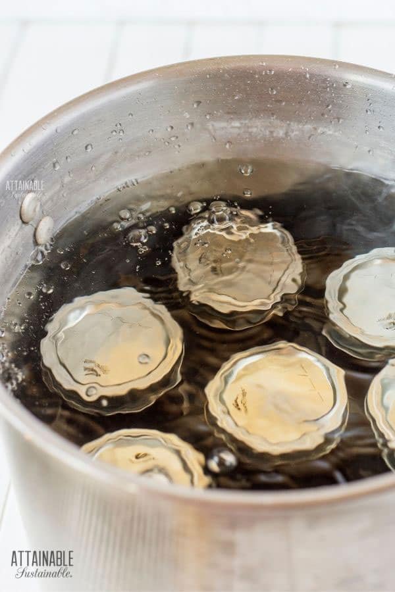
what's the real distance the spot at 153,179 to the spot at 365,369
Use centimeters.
~19.3 centimeters
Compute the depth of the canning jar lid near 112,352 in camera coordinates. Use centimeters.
~60.2 centimeters
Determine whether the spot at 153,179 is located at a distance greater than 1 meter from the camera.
No
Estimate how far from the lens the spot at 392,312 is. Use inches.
~24.4 inches
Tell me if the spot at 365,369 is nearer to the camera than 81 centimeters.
Yes
